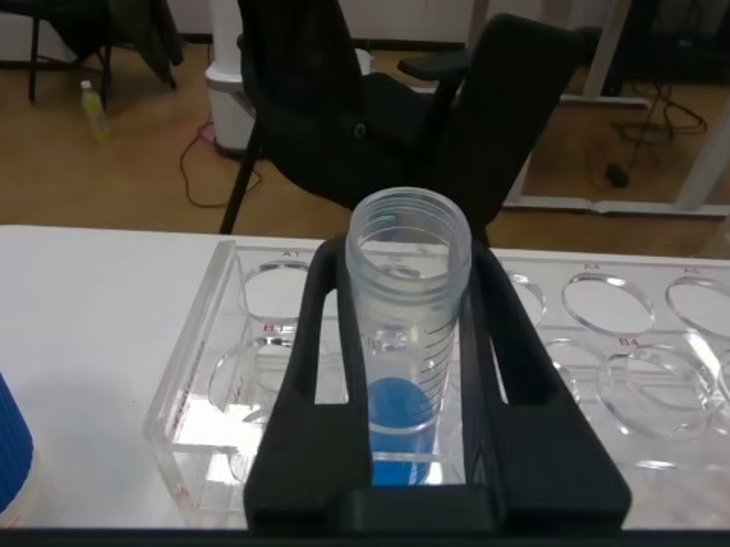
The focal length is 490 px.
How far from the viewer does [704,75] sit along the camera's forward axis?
2.679 meters

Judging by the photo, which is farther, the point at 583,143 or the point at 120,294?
the point at 583,143

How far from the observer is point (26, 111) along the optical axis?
6.788ft

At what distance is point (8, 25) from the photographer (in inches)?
91.40

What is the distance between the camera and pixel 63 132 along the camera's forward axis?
193.6cm

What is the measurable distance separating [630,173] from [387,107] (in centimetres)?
126.7

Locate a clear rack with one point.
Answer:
[645, 350]

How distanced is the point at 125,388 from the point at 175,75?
2.612 m

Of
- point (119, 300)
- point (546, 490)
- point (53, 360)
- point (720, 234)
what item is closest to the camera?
point (546, 490)

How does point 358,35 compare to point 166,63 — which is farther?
point 358,35

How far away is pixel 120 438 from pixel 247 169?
1.129m

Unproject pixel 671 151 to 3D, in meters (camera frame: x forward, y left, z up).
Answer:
(2.000, -1.254, 0.501)

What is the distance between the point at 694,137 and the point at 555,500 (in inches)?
100.21

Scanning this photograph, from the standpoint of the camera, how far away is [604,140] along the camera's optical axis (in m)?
2.051

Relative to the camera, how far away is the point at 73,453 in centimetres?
18.5

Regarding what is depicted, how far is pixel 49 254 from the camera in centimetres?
27.6

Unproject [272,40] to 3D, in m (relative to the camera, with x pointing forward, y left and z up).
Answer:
(0.895, 0.169, 0.428)

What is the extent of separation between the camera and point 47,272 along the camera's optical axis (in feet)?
0.864
